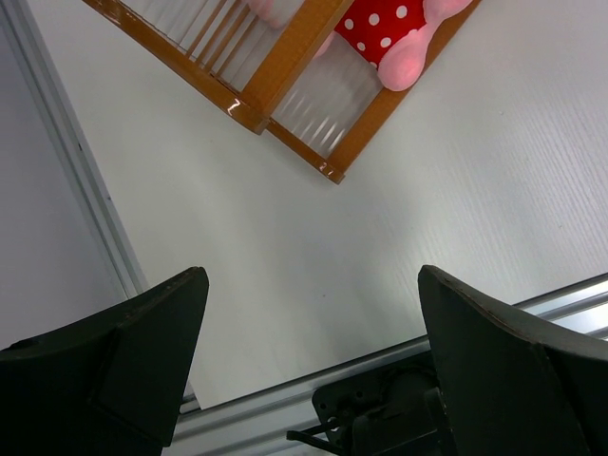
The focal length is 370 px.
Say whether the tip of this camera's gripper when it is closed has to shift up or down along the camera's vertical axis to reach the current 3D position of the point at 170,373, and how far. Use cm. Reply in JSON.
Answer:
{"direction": "down", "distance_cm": 2.5}

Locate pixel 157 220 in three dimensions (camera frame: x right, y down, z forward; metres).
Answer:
(-0.164, -0.008, 0.401)

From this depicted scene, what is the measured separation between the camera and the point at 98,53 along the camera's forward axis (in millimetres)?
397

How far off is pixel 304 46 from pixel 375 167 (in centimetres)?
17.0

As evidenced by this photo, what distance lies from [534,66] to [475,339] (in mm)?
320

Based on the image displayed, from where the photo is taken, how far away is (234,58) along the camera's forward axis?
1.190 feet

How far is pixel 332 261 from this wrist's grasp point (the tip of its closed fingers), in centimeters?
22.2

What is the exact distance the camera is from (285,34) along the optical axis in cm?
20.3

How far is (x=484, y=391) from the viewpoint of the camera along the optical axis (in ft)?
0.30

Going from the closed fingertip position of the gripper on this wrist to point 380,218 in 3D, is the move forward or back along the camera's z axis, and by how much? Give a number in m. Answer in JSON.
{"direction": "forward", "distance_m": 0.208}

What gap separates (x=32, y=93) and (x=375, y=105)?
16.02 inches

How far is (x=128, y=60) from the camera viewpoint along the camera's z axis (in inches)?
15.40

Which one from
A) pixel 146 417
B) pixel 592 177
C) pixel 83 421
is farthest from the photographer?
pixel 592 177

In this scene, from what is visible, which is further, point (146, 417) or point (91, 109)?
point (91, 109)

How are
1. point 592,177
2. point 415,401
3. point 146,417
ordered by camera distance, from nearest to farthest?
point 146,417 → point 415,401 → point 592,177

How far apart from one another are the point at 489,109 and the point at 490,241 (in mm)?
119

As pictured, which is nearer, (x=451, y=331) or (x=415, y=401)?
(x=451, y=331)

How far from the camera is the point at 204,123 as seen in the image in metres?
0.38

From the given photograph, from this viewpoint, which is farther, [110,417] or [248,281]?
[248,281]

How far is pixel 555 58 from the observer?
1.037 feet

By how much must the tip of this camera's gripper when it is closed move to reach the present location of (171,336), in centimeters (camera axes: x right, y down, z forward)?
(-4.3, 1.4, -3.5)

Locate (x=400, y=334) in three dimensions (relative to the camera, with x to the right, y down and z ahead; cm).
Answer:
(9.0, 10.4, 36.4)

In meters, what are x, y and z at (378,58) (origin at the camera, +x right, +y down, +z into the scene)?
(0.055, -0.135, 0.293)

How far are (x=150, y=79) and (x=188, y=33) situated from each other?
63 mm

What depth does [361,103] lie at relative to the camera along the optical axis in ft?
1.14

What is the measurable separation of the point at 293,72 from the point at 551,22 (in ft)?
0.85

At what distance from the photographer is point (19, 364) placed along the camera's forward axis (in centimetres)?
5.6
